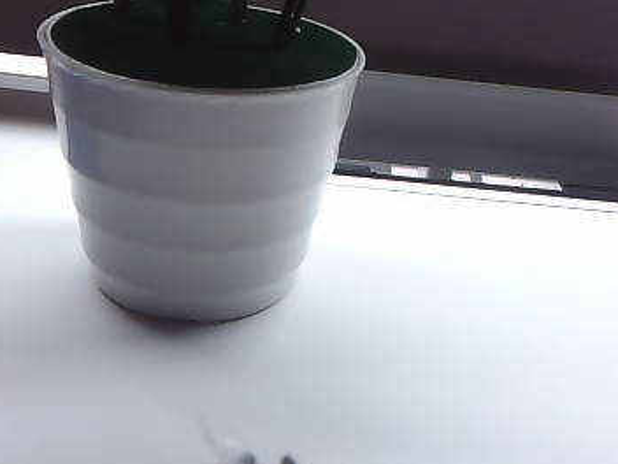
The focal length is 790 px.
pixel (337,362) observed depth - 40 centimeters
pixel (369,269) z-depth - 48 centimeters
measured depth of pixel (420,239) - 52 centimeters
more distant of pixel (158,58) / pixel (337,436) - Pixel (158,58)
